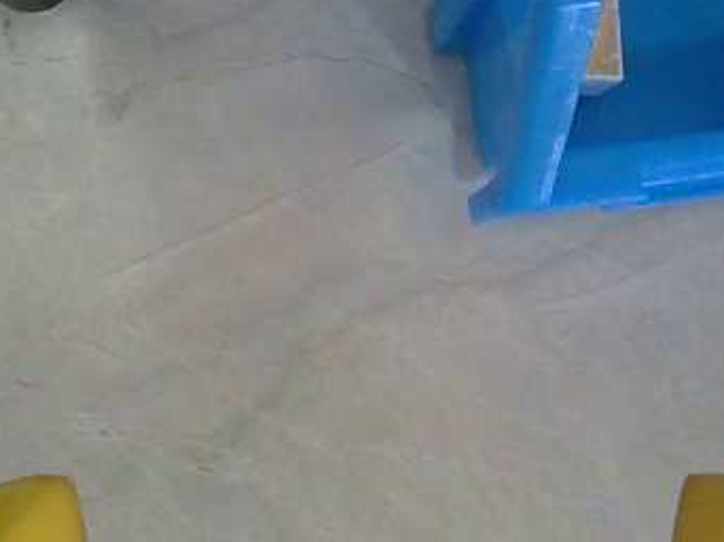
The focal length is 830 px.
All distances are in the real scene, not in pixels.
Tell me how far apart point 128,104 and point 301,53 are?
5.7cm

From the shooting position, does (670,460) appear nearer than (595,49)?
No

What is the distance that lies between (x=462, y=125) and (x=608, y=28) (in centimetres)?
5.5

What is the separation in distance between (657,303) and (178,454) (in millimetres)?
160

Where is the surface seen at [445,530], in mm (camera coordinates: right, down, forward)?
(26, 80, 262)

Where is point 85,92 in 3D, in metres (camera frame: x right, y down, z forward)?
(-0.086, -0.056, 0.256)

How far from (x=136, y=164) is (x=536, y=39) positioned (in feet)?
0.456

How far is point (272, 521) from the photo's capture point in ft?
0.840

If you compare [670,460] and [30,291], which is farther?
[670,460]

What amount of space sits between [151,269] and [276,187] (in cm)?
4.6

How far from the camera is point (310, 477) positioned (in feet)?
0.846

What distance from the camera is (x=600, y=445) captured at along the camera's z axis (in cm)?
26.9

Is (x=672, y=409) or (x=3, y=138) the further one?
(x=672, y=409)

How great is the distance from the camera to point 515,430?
0.266 m

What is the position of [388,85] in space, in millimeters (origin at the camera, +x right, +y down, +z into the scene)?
(9, -61, 268)

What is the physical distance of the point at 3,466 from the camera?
248mm

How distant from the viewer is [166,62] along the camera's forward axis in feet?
0.853

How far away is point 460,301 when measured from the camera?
267 mm

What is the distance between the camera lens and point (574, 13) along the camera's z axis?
0.160 metres

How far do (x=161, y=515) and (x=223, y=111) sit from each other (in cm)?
12.4

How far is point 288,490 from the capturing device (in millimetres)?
257
